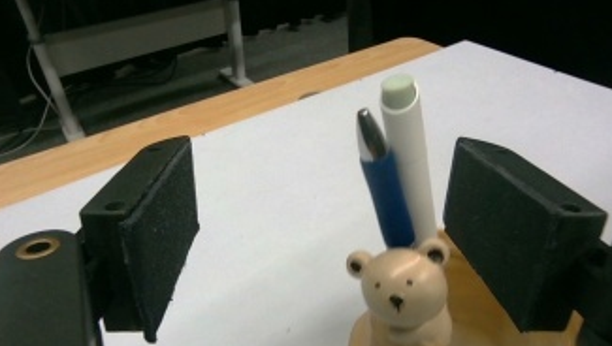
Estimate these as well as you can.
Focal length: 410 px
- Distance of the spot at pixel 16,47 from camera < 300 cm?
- Yes.
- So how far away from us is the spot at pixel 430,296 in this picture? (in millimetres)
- 129 mm.
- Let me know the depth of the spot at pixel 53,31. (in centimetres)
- 163.9 cm.
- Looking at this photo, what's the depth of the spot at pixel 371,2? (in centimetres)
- 138.9 cm.
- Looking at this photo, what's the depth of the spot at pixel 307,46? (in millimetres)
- 2225 mm.
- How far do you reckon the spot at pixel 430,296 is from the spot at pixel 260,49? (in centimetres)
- 218.6 cm.
